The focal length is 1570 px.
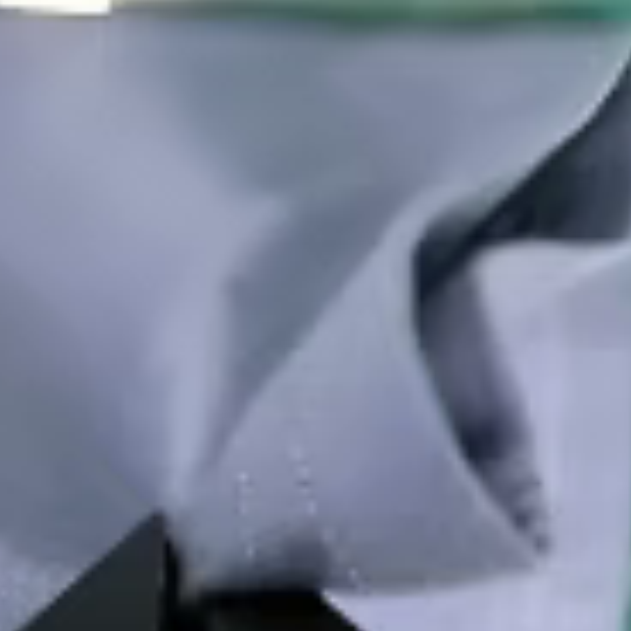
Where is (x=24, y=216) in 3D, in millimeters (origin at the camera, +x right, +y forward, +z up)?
(-48, 257, 17)

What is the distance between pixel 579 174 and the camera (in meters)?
0.245

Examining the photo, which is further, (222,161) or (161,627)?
(222,161)

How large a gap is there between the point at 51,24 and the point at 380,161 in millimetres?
57

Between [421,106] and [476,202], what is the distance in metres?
0.017

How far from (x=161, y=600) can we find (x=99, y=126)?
125 millimetres

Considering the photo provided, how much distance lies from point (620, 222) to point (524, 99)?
24 millimetres

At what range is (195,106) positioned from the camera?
250 mm

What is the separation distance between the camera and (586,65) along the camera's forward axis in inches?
9.49

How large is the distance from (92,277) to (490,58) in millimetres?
72

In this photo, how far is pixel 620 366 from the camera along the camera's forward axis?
0.838ft

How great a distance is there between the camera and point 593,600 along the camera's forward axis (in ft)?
0.881

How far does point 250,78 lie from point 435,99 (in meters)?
0.029

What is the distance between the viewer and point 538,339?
9.96 inches

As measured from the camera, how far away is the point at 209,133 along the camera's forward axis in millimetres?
250

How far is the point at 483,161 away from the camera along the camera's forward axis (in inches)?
9.62

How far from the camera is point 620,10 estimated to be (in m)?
0.241

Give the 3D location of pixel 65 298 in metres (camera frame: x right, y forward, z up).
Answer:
(-0.042, 0.260, 0.003)

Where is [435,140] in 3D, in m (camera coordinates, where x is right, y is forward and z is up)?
(0.018, 0.245, 0.027)
